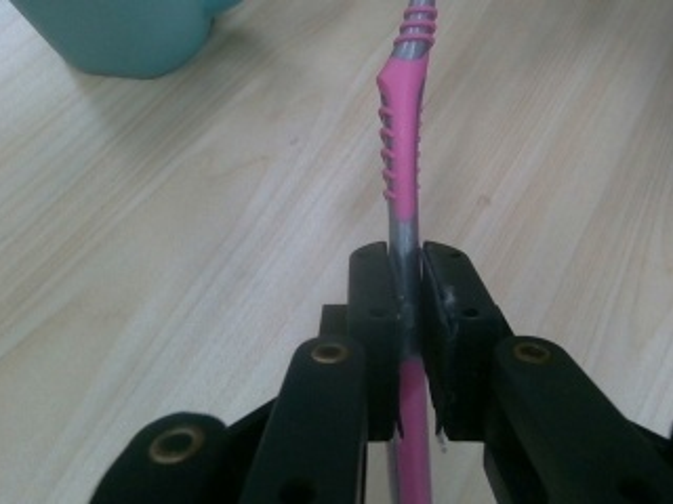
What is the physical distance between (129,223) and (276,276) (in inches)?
2.45

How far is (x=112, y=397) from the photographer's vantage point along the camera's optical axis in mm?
162

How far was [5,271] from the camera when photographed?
17.6 centimetres

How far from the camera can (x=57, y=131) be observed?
197mm

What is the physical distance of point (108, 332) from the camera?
0.556 ft

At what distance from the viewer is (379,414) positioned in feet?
0.24

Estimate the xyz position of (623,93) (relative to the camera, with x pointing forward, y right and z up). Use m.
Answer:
(0.217, 0.142, 0.079)

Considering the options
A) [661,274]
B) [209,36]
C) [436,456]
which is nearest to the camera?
[436,456]

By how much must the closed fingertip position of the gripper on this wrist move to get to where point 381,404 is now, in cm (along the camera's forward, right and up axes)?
(-3.9, -0.9, -1.7)

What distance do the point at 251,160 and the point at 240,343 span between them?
0.08m

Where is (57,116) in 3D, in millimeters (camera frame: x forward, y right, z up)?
(200, -118, 58)

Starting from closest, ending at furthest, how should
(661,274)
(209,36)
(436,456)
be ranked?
(436,456), (661,274), (209,36)

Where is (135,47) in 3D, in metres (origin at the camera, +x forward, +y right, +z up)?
(0.190, -0.081, 0.084)

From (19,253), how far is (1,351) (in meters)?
0.04

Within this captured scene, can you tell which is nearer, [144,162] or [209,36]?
[144,162]

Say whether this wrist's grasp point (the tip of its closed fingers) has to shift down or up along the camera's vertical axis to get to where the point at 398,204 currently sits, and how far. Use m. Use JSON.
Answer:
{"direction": "up", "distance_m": 0.017}

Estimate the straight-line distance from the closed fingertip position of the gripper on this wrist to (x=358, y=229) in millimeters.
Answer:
76

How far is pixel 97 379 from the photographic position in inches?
6.46

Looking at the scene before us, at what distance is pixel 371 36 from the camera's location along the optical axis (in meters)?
0.22

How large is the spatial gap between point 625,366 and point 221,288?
0.521ft

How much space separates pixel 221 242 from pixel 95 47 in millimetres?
95

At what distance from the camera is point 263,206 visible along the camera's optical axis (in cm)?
18.9

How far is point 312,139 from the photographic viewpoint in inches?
7.88

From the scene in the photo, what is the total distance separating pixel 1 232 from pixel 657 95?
29.9 centimetres

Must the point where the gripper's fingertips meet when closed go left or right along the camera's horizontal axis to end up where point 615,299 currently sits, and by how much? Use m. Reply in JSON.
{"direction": "right", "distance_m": 0.098}

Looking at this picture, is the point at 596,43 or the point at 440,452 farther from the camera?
the point at 596,43

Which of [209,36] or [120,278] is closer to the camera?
[120,278]
